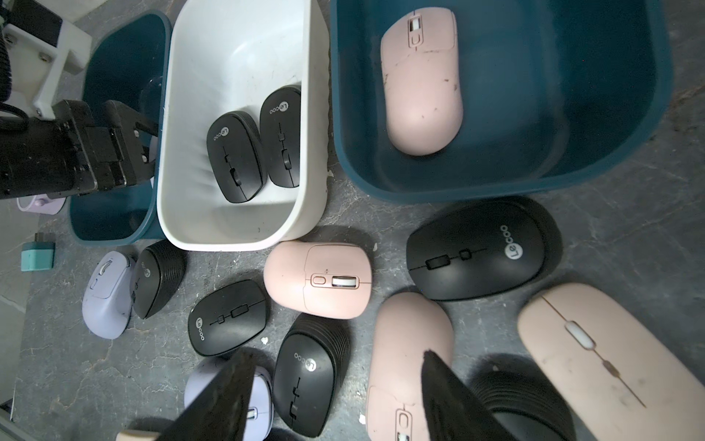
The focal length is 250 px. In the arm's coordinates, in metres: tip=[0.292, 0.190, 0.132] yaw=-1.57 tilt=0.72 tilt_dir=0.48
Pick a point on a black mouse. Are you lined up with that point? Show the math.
Black mouse: at (493, 245)
Spot straight below the gripper: (391, 313)
Error right in the picture: about 0.069 m
Error up in the picture: about 0.047 m
Picture right, in the arm's axes = (cos(yaw), sin(yaw)) = (cos(-1.57), sin(-1.57)) = (0.001, -1.000)
Picture up, in the arm's axes = (-sin(yaw), cos(yaw)) = (1.000, 0.001)
Move = error right * picture right + error up * picture up = 0.069 * (0.001, -1.000) + 0.047 * (1.000, 0.001) = (0.047, -0.069) m
Goal = tip + move = (0.292, 0.190) + (0.047, -0.069) = (0.339, 0.121) m
Length of the move = sqrt(0.047^2 + (-0.069)^2) = 0.083 m
Lined up (within 0.02 m)? 0.083 >= 0.02, so no
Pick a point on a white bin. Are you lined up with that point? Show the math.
White bin: at (246, 48)
Spot straight below the gripper: (391, 313)
Error right in the picture: about -0.163 m
Error up in the picture: about 0.268 m
Picture right, in the arm's axes = (cos(yaw), sin(yaw)) = (cos(-1.57), sin(-1.57)) = (0.001, -1.000)
Picture up, in the arm's axes = (-sin(yaw), cos(yaw)) = (1.000, 0.001)
Move = error right * picture right + error up * picture up = -0.163 * (0.001, -1.000) + 0.268 * (1.000, 0.001) = (0.268, 0.163) m
Goal = tip + move = (0.292, 0.190) + (0.268, 0.163) = (0.560, 0.353) m
Length of the move = sqrt(0.268^2 + 0.163^2) = 0.314 m
Lined up (within 0.02 m)? 0.314 >= 0.02, so no
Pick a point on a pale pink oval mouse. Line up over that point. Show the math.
Pale pink oval mouse: at (419, 42)
Spot straight below the gripper: (391, 313)
Error right in the picture: about 0.031 m
Error up in the picture: about 0.189 m
Picture right, in the arm's axes = (cos(yaw), sin(yaw)) = (cos(-1.57), sin(-1.57)) = (0.001, -1.000)
Picture up, in the arm's axes = (-sin(yaw), cos(yaw)) = (1.000, 0.001)
Move = error right * picture right + error up * picture up = 0.031 * (0.001, -1.000) + 0.189 * (1.000, 0.001) = (0.189, -0.031) m
Goal = tip + move = (0.292, 0.190) + (0.189, -0.031) = (0.481, 0.159) m
Length of the move = sqrt(0.189^2 + (-0.031)^2) = 0.192 m
Lined up before moving (within 0.02 m)? 0.192 >= 0.02, so no
